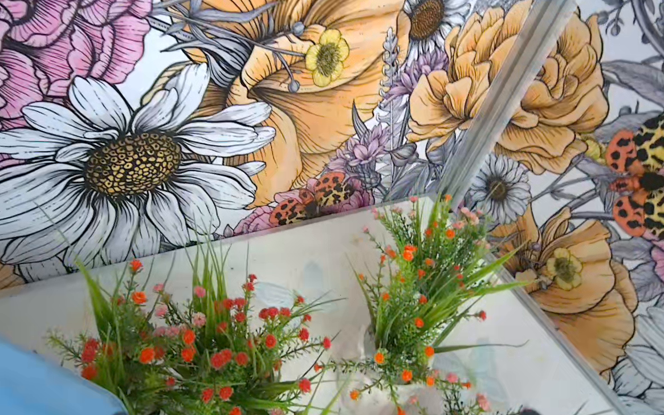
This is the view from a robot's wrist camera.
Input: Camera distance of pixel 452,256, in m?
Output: 0.44 m.
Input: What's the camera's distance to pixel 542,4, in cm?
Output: 57 cm.
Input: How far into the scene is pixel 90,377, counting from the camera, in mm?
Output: 254 mm.
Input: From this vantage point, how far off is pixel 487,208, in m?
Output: 0.75 m.
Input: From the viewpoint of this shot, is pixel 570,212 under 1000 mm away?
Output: Yes.
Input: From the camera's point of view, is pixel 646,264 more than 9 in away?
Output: Yes.
